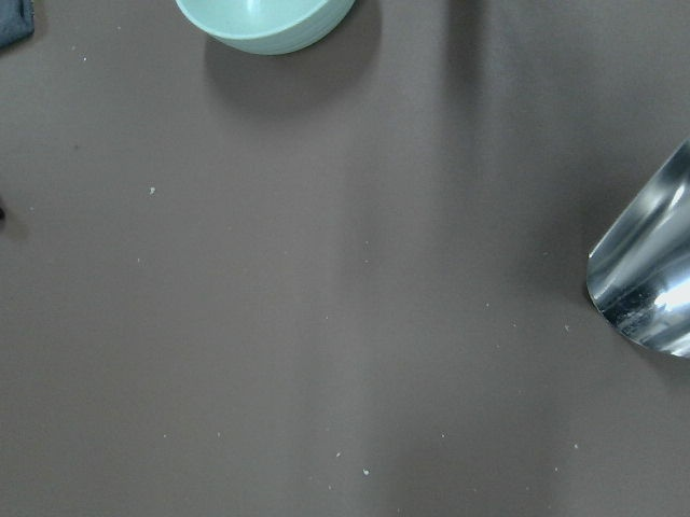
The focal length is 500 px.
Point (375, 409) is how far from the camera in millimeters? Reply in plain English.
About 303 mm.
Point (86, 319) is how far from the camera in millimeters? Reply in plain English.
About 372 mm.
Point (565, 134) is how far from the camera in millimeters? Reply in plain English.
About 293 mm.
